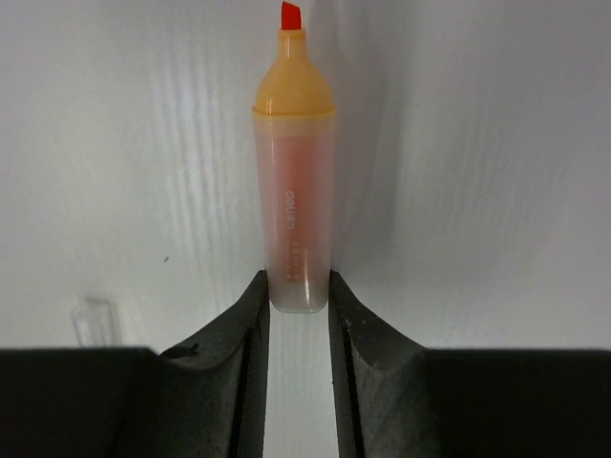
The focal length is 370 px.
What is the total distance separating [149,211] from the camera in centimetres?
14.3

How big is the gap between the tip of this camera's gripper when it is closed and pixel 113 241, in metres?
0.077

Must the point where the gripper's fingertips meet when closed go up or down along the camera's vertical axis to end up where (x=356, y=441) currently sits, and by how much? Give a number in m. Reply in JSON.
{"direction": "down", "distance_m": 0.020}

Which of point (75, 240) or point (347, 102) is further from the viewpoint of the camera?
point (75, 240)

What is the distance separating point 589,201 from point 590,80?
0.136 ft

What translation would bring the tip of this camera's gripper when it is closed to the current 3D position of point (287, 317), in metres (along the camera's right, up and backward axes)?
(-0.005, -0.017, -0.014)

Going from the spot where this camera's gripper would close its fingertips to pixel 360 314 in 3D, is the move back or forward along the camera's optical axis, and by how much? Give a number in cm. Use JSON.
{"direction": "back", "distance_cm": 4.9}

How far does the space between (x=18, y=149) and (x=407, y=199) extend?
0.466ft

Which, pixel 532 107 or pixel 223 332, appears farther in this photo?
pixel 532 107

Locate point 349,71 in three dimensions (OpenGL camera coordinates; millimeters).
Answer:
(14, 49, -114)

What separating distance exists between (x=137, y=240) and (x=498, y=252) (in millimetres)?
141

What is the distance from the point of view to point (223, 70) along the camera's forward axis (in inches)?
4.59

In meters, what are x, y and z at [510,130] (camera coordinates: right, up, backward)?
(0.066, 0.032, -0.119)

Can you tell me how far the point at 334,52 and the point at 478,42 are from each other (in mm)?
42

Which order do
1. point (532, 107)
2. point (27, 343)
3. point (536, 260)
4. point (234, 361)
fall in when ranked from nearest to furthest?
point (234, 361) → point (532, 107) → point (536, 260) → point (27, 343)

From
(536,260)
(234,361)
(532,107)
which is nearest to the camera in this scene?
(234,361)

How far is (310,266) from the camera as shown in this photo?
0.431ft

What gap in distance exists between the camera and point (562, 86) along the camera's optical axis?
0.366 feet

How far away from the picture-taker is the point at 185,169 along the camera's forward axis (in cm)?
13.3

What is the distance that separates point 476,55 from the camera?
0.110 m

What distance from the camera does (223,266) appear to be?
0.153m

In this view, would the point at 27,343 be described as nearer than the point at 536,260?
No

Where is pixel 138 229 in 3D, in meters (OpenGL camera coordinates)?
(-0.065, 0.000, -0.147)

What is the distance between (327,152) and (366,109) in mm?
20

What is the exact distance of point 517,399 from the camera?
0.103 feet

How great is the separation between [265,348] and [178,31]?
0.333ft

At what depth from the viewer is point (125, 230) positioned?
0.148m
